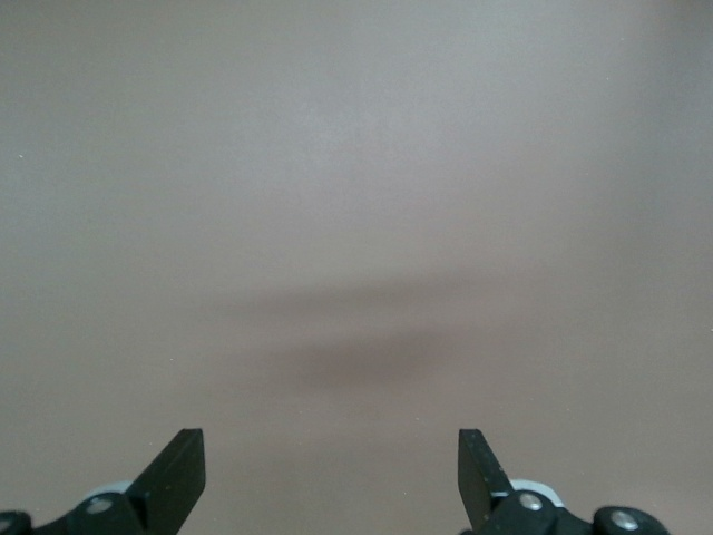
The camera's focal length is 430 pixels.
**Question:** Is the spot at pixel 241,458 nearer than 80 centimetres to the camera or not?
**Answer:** Yes

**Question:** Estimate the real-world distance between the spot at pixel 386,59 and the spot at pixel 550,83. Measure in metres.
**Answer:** Around 0.184 metres, point to point.

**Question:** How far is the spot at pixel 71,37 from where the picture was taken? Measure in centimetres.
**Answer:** I'd estimate 45.8 centimetres.

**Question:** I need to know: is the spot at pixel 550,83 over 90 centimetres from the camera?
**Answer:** No

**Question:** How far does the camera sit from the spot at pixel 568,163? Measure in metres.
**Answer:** 0.489 metres or so.

